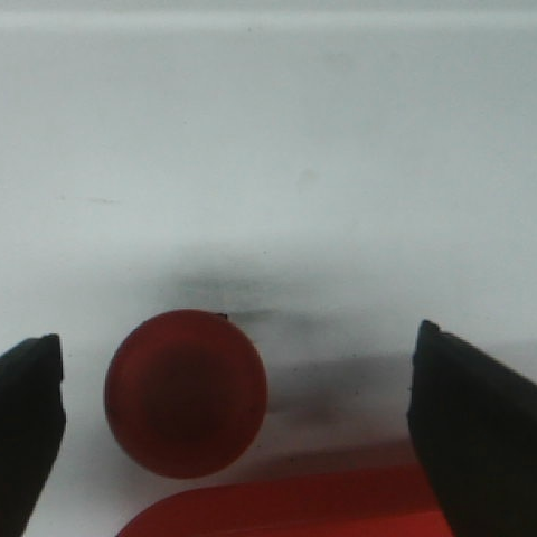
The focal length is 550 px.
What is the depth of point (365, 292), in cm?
21.7
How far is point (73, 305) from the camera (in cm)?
20.7
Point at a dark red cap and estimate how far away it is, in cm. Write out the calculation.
Location: (186, 392)
Edge pixels: (126, 453), (244, 335)
Span in pixels = √((244 - 126)² + (453 - 335)²) = 167 px
True span ≈ 3.9 cm
Depth = focal length · true span / span in pixels = 550 · 3.9 / 167 = 12.8 cm
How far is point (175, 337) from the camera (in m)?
0.13
